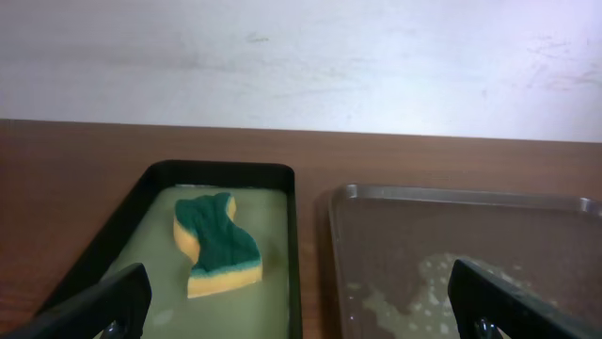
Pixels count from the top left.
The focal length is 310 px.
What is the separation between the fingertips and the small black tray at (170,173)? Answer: Distance is 366 mm.
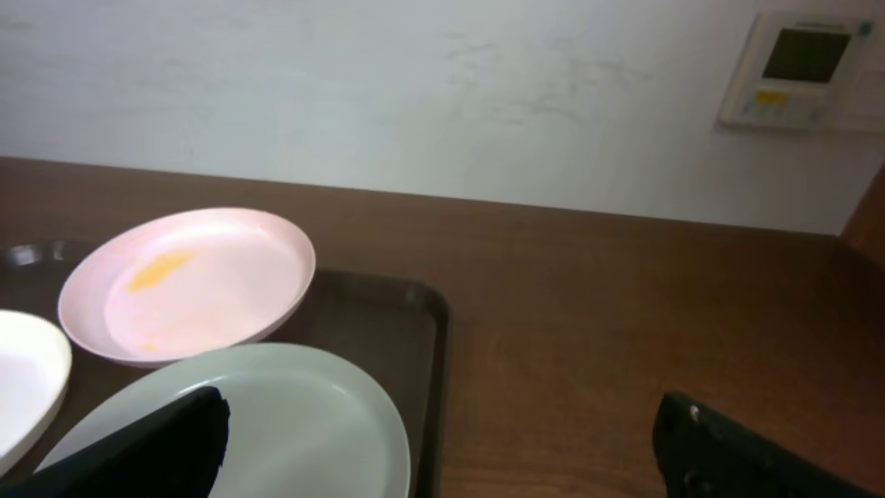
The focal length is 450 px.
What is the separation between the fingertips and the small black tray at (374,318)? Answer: Distance is 292 mm.
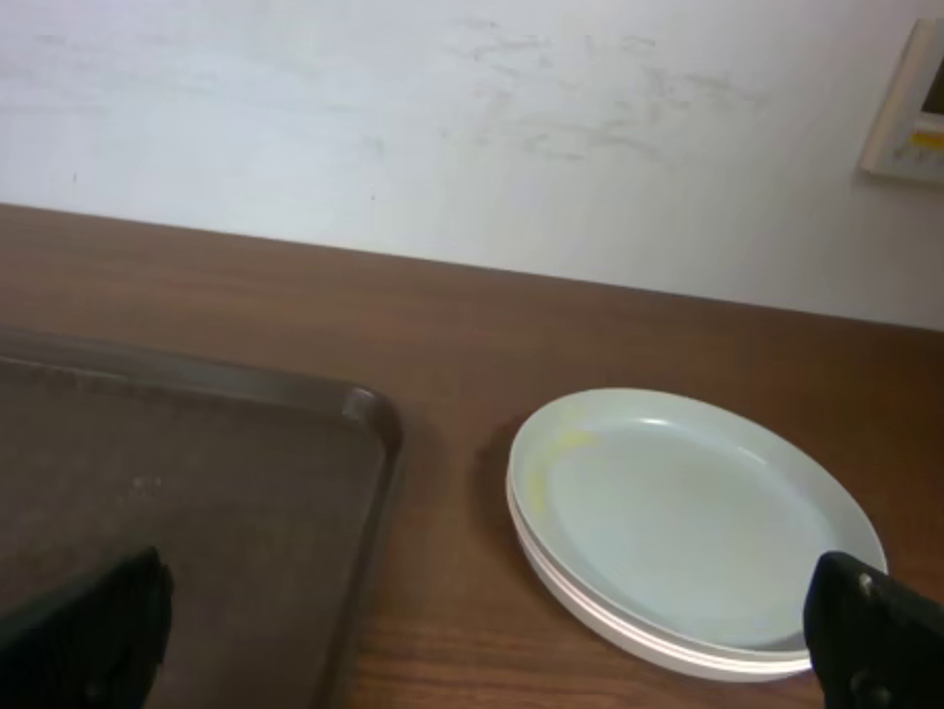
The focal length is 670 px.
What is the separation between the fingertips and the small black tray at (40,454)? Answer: Distance is 328 mm.
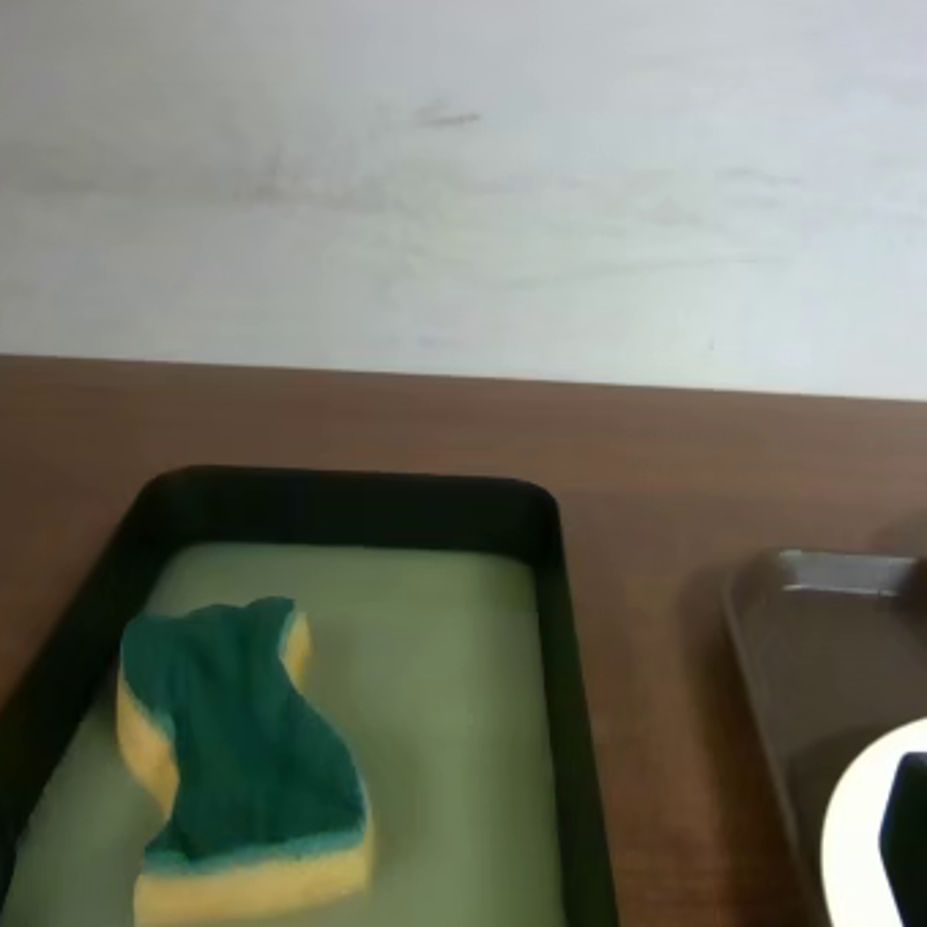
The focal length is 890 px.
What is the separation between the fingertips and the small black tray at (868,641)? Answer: Distance is 346 mm.
